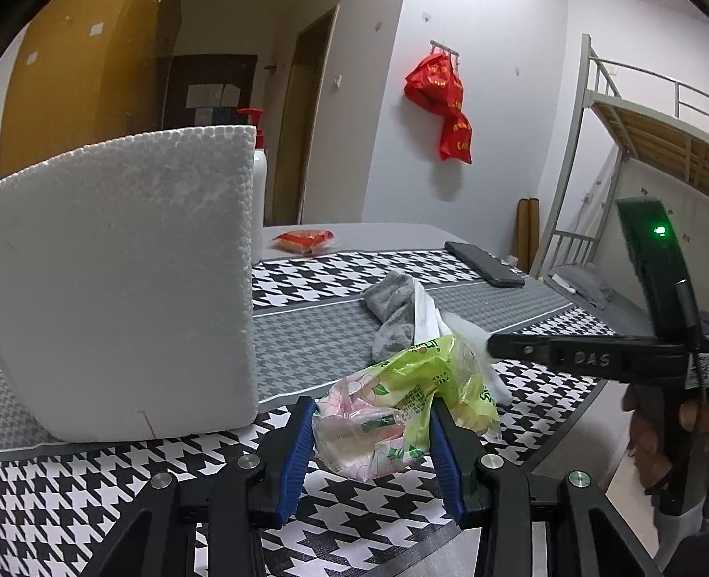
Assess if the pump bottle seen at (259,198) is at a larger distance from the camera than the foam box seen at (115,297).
yes

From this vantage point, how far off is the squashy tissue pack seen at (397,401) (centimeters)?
10.5

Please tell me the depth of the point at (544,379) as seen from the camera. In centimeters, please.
24.3

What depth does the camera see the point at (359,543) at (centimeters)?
11.0

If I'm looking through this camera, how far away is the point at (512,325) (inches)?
13.1

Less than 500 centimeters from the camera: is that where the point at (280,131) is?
yes

